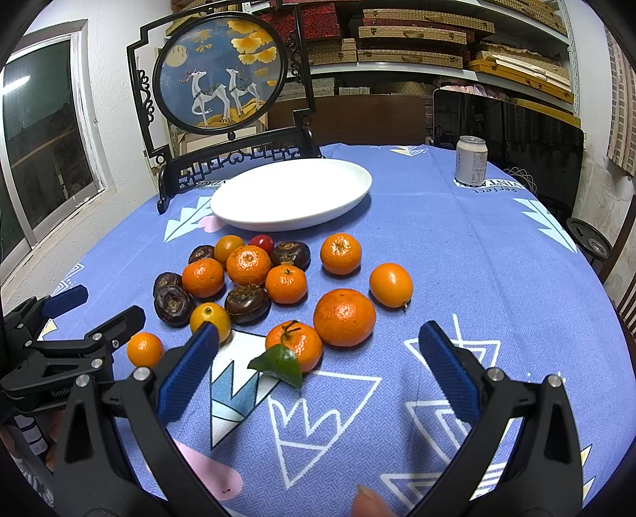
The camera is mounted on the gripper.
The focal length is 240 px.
How broad is the big orange near (x=343, y=315) (inches)?
1.7
The drink can near (x=471, y=162) vs the big orange near (x=343, y=315), which is nearer the lens?
big orange
Depth estimate for the white oval plate near (x=292, y=194), please. (Unit: inches)
15.7
